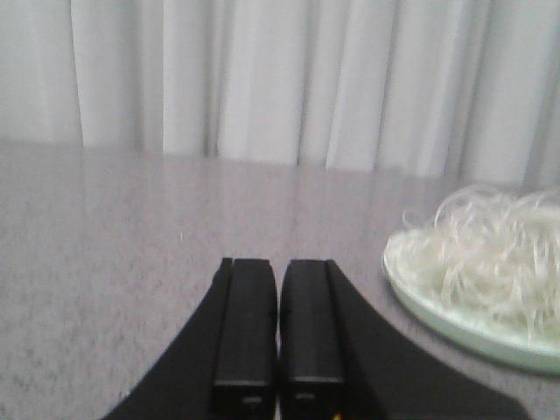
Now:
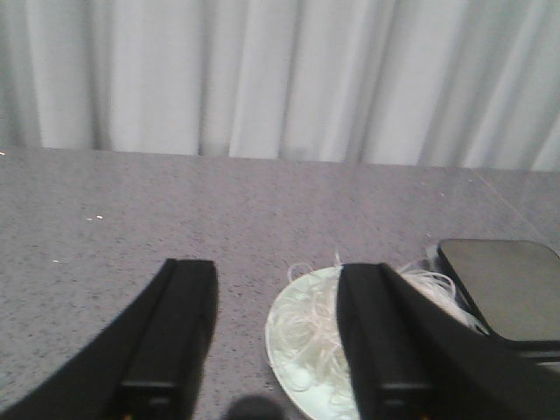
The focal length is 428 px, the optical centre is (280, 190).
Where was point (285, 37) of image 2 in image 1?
[385, 51]
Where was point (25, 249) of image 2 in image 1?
[149, 200]
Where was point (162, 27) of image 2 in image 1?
[276, 43]
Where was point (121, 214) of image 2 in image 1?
[230, 189]
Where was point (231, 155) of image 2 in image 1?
[328, 167]
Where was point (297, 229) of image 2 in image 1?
[399, 211]
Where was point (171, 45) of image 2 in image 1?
[282, 60]
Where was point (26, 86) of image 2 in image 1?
[156, 99]
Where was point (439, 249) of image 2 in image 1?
out of view
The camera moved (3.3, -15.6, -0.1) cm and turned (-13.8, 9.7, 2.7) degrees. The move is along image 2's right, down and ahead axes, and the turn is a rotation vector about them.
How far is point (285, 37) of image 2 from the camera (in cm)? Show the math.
Same point in image 1: (385, 51)
Lens distortion: small
With the camera's turn undone = (385, 51) rotated by (13.8, -9.7, -2.7) degrees = (308, -73)
Shift in y = -73 - 37 = -110 px
Pixels from centre = -73 - 190 = -263 px
Depth = (focal length * move down - pixels from centre * move ahead) / shift = (428 * (-15.6) - (-263) * (-0.1)) / (-110) = (-6676.8 - 26.3) / (-110) = -6703.1 / (-110) = 60.9 cm
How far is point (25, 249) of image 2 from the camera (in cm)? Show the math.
Same point in image 1: (149, 200)
Lens distortion: small
With the camera's turn undone = (149, 200) rotated by (13.8, -9.7, -2.7) degrees = (58, 101)
Shift in y = 101 - 249 = -148 px
Pixels from centre = 101 - 190 = -89 px
Depth = (focal length * move down - pixels from centre * move ahead) / shift = (428 * (-15.6) - (-89) * (-0.1)) / (-148) = (-6676.8 - 8.9) / (-148) = -6685.7 / (-148) = 45.2 cm
